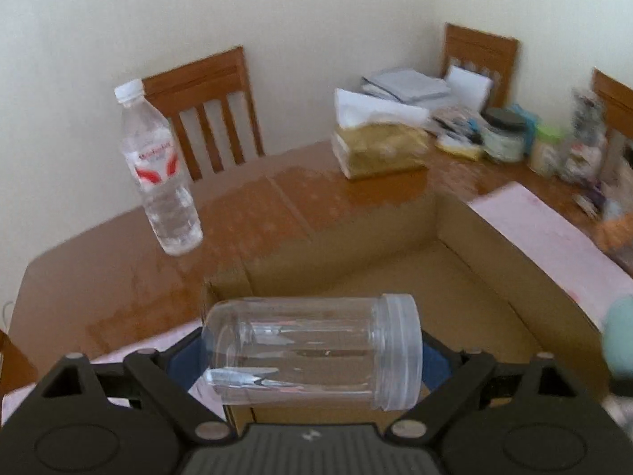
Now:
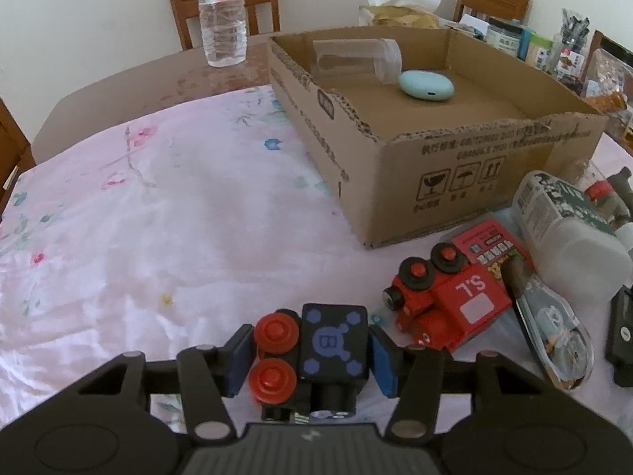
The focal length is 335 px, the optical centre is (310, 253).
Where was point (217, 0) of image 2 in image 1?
[149, 185]
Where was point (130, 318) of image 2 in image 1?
out of view
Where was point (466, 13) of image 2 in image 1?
[452, 65]
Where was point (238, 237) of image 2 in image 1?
out of view
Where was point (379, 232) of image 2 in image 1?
out of view
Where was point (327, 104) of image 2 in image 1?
out of view
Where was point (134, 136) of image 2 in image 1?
hidden
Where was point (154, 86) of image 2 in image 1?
[110, 283]
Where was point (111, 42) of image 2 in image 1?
[84, 151]
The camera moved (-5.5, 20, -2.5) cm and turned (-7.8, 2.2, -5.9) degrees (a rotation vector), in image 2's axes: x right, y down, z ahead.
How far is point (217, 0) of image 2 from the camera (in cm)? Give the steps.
Match in image 1: (149, 185)
Lens distortion: too large to triangulate
Depth ~ 34.2 cm
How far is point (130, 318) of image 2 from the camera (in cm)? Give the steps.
Match in image 1: out of view, so can't triangulate
Depth ~ 16.7 cm
